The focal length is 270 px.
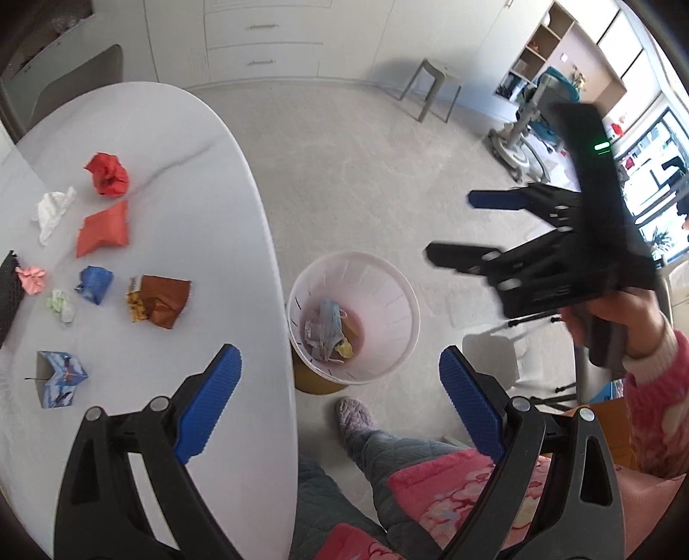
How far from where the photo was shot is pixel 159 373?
0.19m

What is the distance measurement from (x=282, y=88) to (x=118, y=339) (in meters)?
1.88

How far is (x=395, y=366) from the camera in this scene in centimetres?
45.2

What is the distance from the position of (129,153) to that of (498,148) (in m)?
2.15

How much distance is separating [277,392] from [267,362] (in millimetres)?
26

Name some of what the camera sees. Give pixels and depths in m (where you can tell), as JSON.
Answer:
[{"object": "brown wrapper", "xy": [161, 303], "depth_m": 0.192}, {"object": "white oval bench", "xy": [181, 206], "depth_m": 0.243}, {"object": "orange-red packet", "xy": [103, 230]}, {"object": "small pink scrap", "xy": [30, 278]}, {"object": "blue printed carton", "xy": [60, 379]}, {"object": "pale green scrap", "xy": [62, 305]}]

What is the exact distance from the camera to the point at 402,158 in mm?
1374

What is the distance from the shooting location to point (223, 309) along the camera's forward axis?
0.22m

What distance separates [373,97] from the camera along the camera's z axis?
1570 millimetres

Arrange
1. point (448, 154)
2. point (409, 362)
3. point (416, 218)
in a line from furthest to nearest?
point (448, 154) > point (416, 218) > point (409, 362)

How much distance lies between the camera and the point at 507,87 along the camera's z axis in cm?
152.4

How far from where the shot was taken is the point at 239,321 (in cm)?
21.8

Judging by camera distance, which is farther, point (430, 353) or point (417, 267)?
point (417, 267)

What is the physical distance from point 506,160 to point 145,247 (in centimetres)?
215.1

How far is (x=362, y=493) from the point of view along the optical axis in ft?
2.51

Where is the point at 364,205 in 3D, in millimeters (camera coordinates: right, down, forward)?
(114, -350, 1197)

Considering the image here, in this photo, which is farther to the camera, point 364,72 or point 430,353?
point 364,72

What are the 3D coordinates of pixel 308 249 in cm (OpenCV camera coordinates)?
(-12.4, -12.7, 106.7)
